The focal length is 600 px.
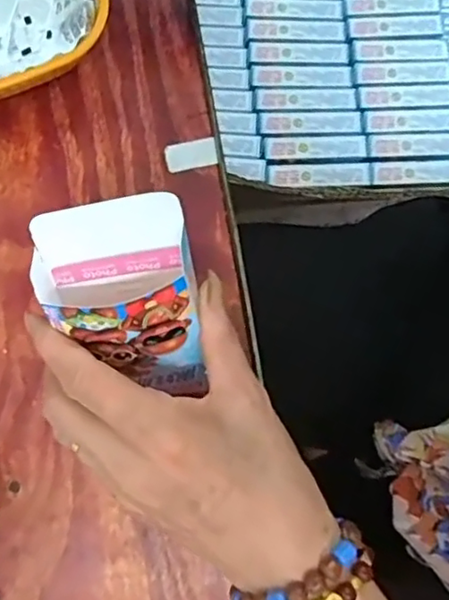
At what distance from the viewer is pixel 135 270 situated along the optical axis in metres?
0.28

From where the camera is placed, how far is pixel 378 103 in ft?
1.81

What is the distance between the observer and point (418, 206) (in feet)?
1.65

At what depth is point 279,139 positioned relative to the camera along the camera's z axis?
0.54 metres

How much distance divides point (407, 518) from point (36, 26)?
358 mm

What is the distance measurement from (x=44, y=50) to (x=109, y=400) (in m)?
0.19

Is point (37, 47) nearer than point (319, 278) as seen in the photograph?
Yes

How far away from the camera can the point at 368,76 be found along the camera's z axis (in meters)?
0.56

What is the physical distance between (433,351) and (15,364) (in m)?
0.34

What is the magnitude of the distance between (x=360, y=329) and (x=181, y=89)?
0.27m

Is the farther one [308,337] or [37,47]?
[308,337]

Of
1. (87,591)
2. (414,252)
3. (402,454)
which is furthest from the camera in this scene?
(414,252)

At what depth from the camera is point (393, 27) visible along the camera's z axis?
562 mm

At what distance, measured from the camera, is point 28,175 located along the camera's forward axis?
35.1 centimetres

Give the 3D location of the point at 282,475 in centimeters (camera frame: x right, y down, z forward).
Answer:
(2.3, 7.1, 26.6)

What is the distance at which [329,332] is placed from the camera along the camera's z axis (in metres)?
0.54

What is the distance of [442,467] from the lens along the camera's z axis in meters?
0.38

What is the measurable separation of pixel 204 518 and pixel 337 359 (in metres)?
0.30

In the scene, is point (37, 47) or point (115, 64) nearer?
point (37, 47)

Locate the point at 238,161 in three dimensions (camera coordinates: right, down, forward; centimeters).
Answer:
(1.2, -12.5, 53.5)

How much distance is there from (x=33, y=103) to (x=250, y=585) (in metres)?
0.28

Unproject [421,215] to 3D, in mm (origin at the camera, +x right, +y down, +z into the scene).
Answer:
(157, -71, 506)

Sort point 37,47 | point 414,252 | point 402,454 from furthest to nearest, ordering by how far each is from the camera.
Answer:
point 414,252 > point 402,454 > point 37,47
